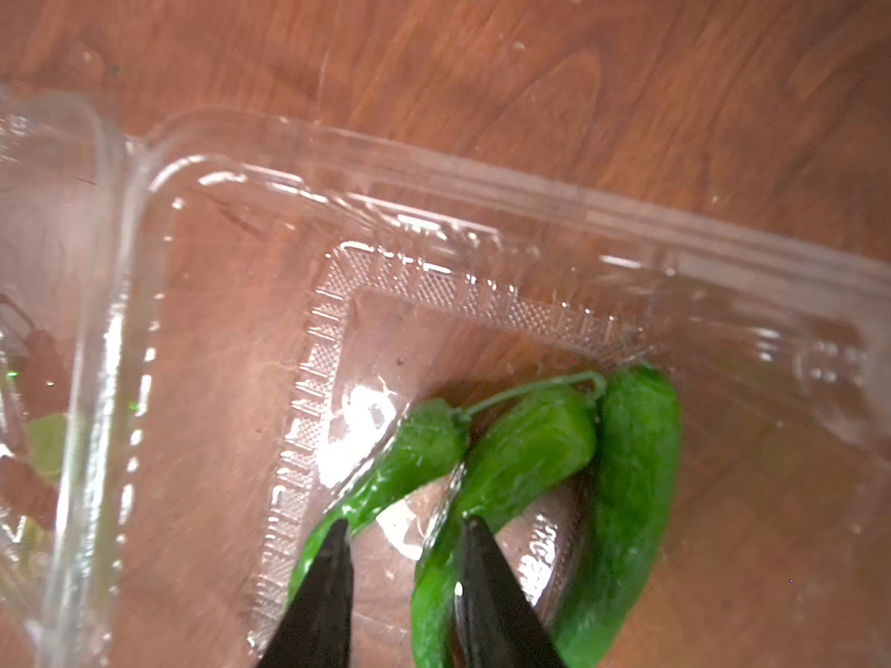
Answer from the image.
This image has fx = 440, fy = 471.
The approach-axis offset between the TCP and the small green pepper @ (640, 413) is 0.018 m.
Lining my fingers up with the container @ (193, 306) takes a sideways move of 0.073 m to the left.
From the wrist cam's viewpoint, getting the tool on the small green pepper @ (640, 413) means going up.
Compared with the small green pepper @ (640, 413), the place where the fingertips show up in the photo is lower.
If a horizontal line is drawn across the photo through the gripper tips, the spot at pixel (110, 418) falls above it.
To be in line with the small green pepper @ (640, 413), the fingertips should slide 0.052 m to the right.
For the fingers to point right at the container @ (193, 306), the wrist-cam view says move up.
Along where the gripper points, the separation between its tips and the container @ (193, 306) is 0.060 m.
